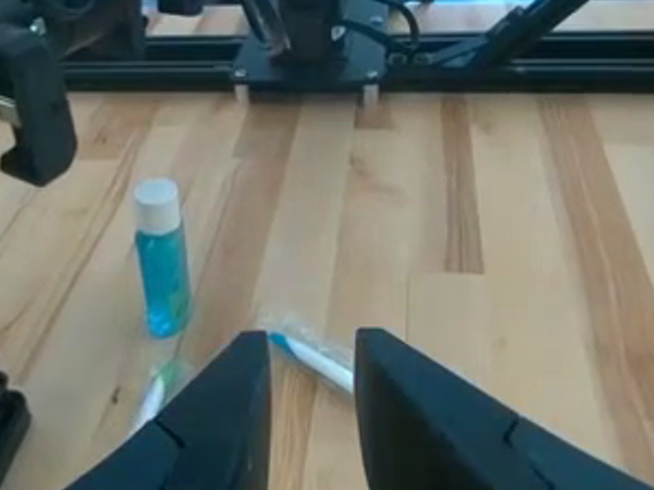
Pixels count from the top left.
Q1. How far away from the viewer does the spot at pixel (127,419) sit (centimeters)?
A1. Maybe 34.8 centimeters.

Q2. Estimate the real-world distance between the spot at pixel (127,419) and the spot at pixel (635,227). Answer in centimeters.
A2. approx 31.8 centimeters

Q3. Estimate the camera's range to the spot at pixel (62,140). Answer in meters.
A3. Somewhere near 0.242 meters.

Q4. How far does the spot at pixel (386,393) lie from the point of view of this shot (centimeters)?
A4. Estimated at 8.8 centimeters.

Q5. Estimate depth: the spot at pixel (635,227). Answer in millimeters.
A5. 448 millimeters from the camera.

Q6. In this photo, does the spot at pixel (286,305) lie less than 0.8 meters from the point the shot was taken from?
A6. Yes

